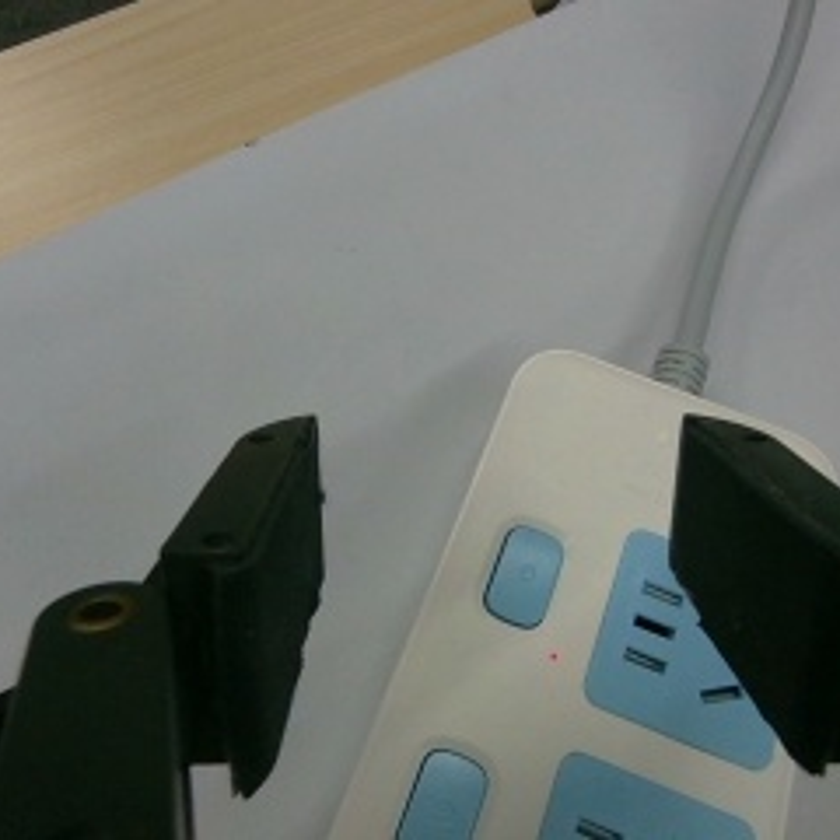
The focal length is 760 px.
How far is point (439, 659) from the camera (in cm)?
13.5
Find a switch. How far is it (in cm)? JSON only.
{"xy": [526, 568], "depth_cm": 14.2}
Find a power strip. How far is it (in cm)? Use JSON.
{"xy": [568, 726], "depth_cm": 13.1}
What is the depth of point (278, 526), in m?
0.079
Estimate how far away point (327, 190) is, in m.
0.216
